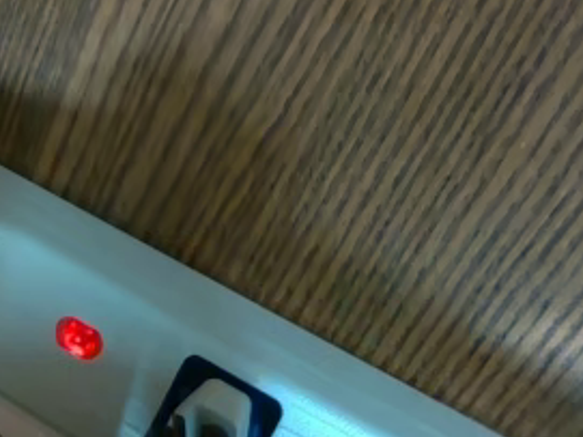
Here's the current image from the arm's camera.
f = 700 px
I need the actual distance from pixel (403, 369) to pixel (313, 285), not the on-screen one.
0.8 inches
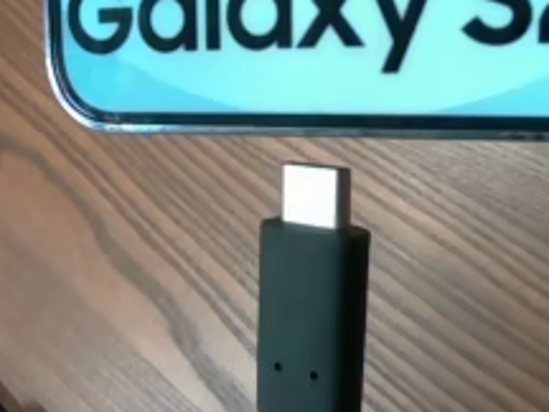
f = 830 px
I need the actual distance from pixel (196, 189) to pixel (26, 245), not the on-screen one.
5.3 inches
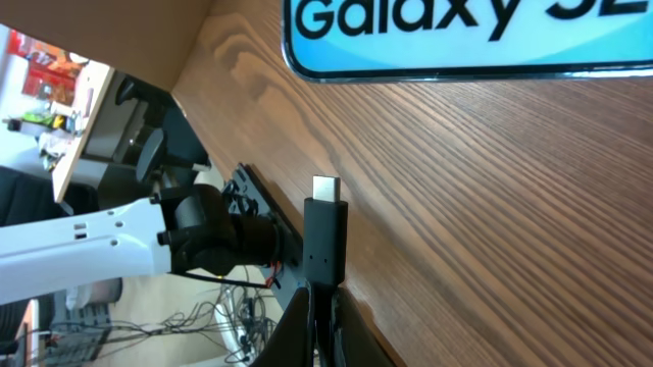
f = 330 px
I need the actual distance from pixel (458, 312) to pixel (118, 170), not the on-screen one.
99.9 inches
